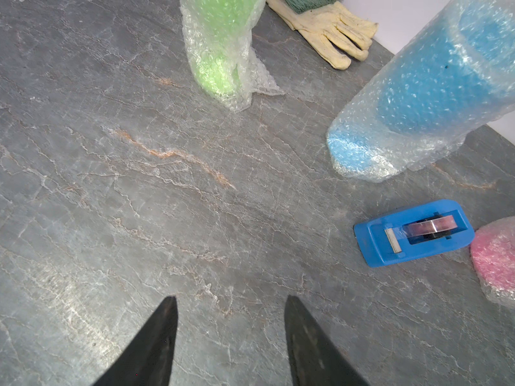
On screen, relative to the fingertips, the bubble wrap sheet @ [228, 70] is higher.
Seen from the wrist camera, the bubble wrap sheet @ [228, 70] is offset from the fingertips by 0.3 cm to the left.
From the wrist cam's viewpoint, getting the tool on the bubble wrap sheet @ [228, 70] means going up.
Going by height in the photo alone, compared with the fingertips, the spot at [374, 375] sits lower.
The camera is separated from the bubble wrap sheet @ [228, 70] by 27.7 cm.
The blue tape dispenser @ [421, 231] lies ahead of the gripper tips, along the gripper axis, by 14.1 cm.
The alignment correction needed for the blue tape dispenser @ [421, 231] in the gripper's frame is 22.0 cm to the right and 6.5 cm down.
